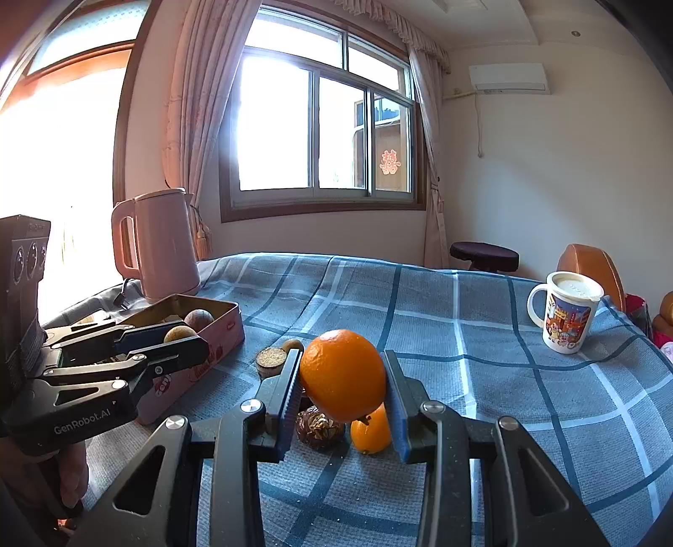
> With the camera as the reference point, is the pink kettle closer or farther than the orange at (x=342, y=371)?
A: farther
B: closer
A
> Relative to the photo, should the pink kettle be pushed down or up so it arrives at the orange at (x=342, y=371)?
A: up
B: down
B
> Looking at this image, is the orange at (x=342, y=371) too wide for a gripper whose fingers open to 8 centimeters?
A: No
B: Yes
A
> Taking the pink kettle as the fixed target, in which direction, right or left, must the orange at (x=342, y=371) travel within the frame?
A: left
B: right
A
